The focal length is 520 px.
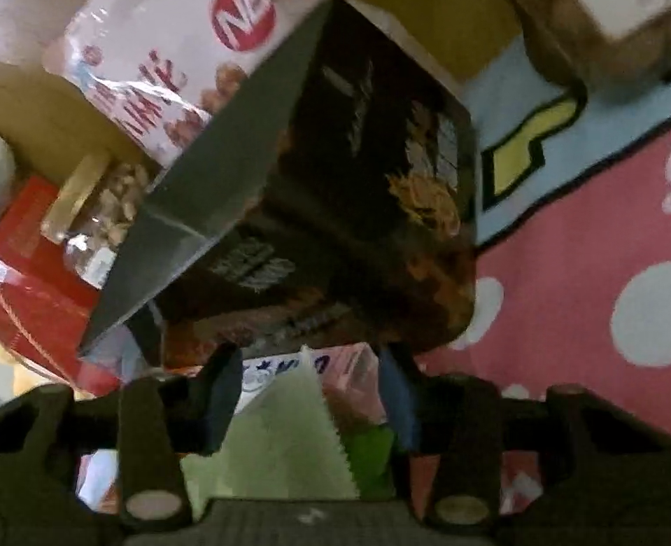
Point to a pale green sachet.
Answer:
[280, 448]

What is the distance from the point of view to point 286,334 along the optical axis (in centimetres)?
18.4

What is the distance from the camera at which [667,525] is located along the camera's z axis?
0.05 metres

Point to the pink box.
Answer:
[350, 378]

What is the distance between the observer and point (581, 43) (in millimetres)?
143

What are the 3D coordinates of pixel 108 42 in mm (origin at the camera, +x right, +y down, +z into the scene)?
(-150, -151, 297)

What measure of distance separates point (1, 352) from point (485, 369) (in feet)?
2.06

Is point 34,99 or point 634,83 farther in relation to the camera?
point 34,99

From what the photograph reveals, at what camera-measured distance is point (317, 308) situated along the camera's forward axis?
0.547 ft

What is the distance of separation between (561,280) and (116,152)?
401 millimetres

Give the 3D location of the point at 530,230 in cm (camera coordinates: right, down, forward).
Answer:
(6.5, -1.3, 16.5)

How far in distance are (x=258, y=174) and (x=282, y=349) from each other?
0.08m

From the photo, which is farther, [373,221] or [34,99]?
[34,99]

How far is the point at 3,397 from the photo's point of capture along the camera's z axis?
2.523 ft

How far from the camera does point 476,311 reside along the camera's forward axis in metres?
0.17

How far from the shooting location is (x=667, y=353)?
4.02 inches

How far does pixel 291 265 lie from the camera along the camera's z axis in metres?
0.15

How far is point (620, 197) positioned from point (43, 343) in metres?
0.50

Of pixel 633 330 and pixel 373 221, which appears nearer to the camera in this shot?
pixel 633 330
